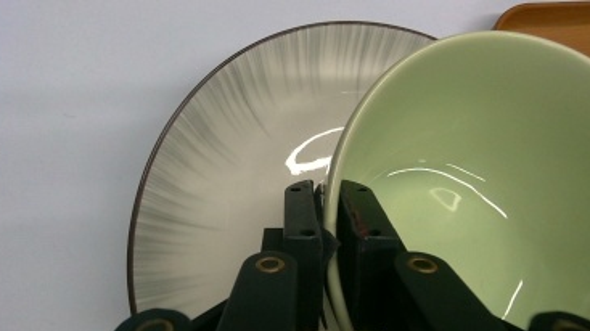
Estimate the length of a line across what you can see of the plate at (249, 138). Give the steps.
Actual size ≈ 12.9 cm
Edge pixels: (129, 291), (349, 23)
Apparent size = √((349 - 129)² + (291 - 23)²) = 347 px
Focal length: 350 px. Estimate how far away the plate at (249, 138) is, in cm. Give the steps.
Depth = focal length · actual size / apparent size = 350 · 12.9 / 347 = 13.0 cm
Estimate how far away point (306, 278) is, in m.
0.077
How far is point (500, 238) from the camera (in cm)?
13.9
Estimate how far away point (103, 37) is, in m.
0.150
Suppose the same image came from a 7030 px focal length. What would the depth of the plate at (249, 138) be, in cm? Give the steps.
Depth = focal length · actual size / apparent size = 7030 · 12.9 / 347 = 261.3 cm
